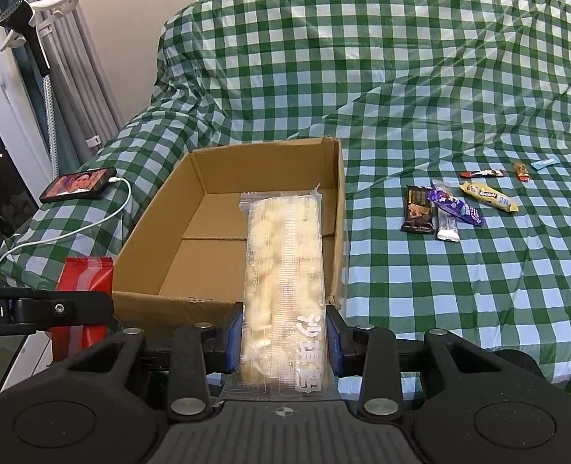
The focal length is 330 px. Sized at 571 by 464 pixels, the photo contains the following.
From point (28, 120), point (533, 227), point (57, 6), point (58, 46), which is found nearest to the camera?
point (533, 227)

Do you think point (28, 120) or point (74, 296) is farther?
point (28, 120)

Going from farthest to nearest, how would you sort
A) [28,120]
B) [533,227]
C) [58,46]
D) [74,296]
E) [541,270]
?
1. [28,120]
2. [58,46]
3. [533,227]
4. [541,270]
5. [74,296]

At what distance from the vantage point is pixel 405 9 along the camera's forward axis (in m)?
0.604

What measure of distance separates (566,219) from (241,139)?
759mm

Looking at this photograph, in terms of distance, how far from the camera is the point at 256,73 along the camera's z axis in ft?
2.460

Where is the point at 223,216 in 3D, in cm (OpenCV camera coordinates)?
(-11.1, -2.7, 57.7)

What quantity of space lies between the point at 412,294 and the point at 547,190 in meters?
0.404

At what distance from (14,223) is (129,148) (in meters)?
1.927

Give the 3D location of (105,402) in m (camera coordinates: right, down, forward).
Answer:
(-0.036, 0.034, 0.052)

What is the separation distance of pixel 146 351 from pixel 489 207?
1.954 ft

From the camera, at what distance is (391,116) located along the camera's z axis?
2.225 ft

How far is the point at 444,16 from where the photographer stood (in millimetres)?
587

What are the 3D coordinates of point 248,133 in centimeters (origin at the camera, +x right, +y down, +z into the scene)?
(-9.5, -25.1, 81.0)

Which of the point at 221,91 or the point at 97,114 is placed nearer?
the point at 221,91

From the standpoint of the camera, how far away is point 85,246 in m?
0.424

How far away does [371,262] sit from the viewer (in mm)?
477

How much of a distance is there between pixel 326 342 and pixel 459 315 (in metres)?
0.330

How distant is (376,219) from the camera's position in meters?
0.545

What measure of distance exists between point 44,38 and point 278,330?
100.7 centimetres

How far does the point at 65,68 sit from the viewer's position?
2.567 ft

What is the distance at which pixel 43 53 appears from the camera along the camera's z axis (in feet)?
2.009
